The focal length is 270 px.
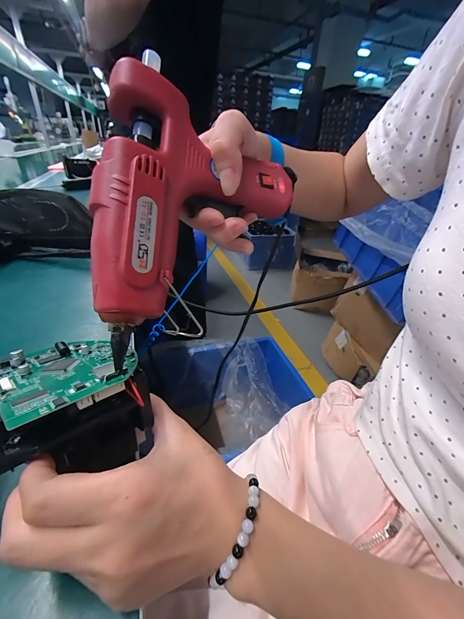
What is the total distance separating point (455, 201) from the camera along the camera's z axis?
168mm

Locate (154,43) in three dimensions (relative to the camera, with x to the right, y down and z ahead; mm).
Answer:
(-216, -739, 753)

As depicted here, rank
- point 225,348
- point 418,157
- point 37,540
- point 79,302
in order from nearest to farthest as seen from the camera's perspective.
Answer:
point 37,540, point 418,157, point 79,302, point 225,348

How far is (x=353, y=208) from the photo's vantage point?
343mm

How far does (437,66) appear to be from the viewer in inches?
7.43

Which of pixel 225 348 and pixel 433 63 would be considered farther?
pixel 225 348

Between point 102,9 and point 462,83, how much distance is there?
68.2 cm

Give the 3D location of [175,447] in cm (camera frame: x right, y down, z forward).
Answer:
(-3.2, 7.9, 15.4)

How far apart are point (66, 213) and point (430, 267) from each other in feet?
1.800

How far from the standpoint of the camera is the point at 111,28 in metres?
0.563

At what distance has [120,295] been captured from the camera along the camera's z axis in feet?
0.440

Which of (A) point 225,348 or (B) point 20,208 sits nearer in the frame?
(B) point 20,208

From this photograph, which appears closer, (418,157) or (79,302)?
(418,157)

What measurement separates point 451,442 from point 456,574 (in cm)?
8.0

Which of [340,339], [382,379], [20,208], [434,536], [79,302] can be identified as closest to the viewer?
[434,536]

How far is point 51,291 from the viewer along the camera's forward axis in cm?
37.8

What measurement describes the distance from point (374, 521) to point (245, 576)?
0.130 m

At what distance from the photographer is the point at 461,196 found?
0.164 metres

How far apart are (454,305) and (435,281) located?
0.019 metres

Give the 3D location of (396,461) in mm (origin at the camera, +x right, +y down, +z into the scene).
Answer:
(129, 119, 212)

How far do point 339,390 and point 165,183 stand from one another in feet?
1.008

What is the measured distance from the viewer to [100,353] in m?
0.177

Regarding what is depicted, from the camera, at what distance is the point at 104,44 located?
2.035 feet
